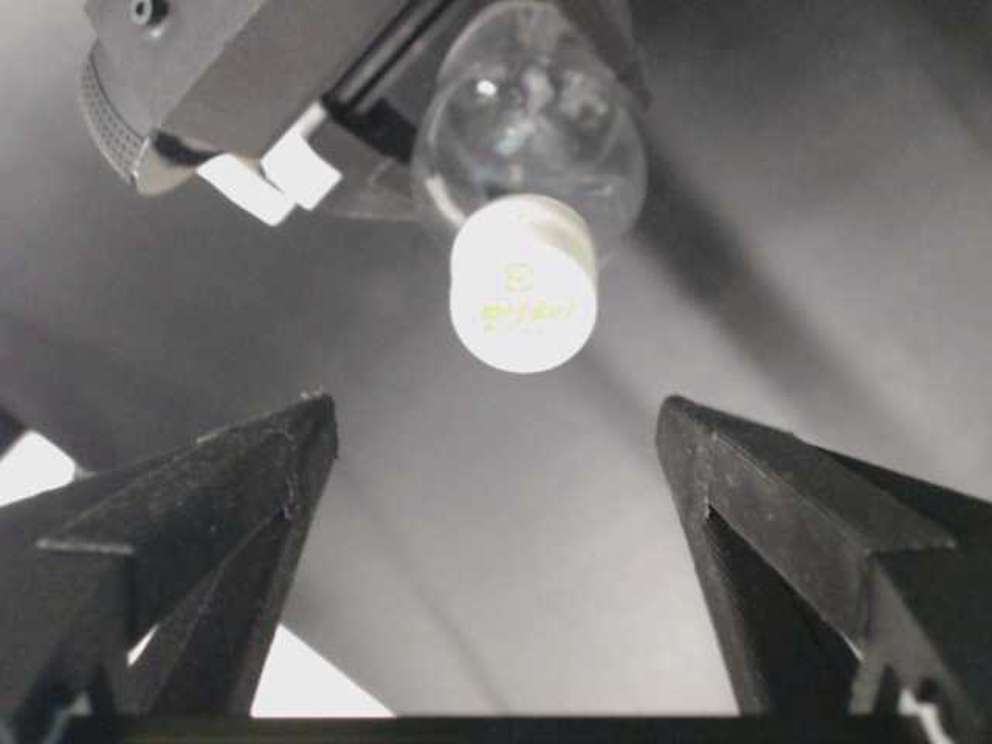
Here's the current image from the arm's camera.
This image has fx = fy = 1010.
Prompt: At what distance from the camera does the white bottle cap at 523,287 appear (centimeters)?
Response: About 19.8 centimeters

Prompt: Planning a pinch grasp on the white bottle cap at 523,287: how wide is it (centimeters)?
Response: About 3.0 centimeters

